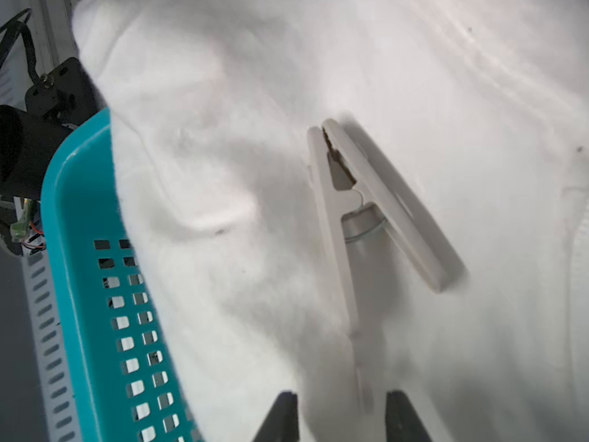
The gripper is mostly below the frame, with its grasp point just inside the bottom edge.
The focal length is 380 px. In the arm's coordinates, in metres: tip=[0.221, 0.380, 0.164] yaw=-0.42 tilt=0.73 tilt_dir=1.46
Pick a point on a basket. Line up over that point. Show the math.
Basket: pixel (74, 226)
Spot straight below the gripper: (355, 405)
Offset right in the image ~ -0.161 m
Offset up in the image ~ 0.062 m
Image right, in the arm's axes = (cos(yaw), sin(yaw)) = (cos(-0.42), sin(-0.42)) = (0.913, -0.408)
Image up, in the arm's axes = (-sin(yaw), cos(yaw)) = (0.408, 0.913)
Move = offset right * image right + offset up * image up = -0.161 * (0.913, -0.408) + 0.062 * (0.408, 0.913) = (-0.122, 0.122) m
Goal = tip + move = (0.221, 0.380) + (-0.122, 0.122) = (0.099, 0.502) m
Length of the move = sqrt((-0.122)**2 + 0.122**2) = 0.173 m
Lined up to begin with (within 0.02 m)? 0.173 >= 0.02, so no
